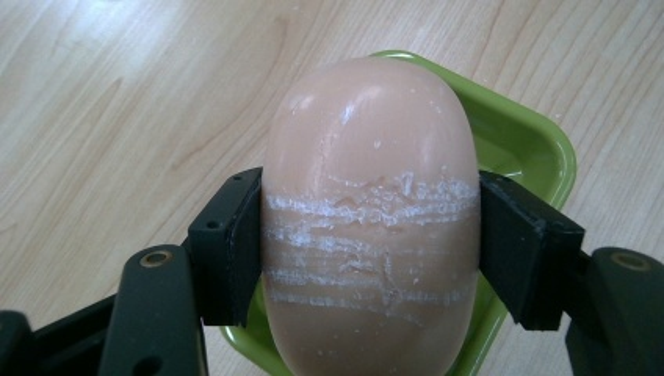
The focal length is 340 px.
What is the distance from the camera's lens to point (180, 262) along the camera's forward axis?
0.065 metres

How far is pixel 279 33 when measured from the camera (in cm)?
18.2

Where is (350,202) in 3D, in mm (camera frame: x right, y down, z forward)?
(4, 3, 73)

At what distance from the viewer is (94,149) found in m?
0.180

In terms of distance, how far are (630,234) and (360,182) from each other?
147 millimetres

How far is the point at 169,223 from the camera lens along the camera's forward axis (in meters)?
0.168

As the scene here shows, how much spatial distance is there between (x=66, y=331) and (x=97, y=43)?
0.191 metres

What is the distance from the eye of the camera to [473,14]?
0.173 m

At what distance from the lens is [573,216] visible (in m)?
0.150

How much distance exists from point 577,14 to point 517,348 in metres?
0.162

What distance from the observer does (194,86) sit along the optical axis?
18.1 cm

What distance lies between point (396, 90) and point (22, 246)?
20.6 cm

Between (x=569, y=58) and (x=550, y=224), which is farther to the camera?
(x=569, y=58)

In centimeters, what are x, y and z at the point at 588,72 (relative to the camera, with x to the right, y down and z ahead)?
(12.3, -5.5, 16.2)

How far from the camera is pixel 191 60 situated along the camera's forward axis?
184 millimetres

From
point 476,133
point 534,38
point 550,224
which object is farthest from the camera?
point 534,38

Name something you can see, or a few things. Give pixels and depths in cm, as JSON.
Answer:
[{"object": "soap", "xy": [367, 212], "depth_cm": 7.2}]

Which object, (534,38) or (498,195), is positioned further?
(534,38)
